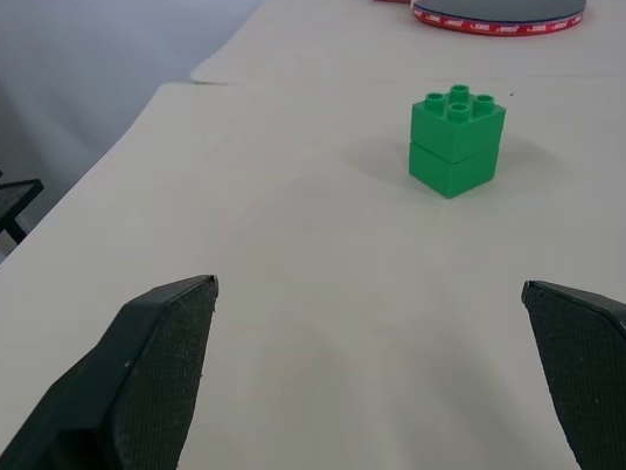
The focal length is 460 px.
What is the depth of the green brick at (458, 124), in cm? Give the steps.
Physical span: about 4.3 cm
Opposite edges: (414, 106), (499, 141)
Apparent span = sqrt((499 - 414)^2 + (141 - 106)^2) = 92 px
Distance from the camera = focal length * physical span / apparent span = 460 * 4.3 / 92 = 21.5 cm
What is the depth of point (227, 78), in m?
0.370
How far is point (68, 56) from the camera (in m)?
0.808
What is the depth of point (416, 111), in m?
0.217
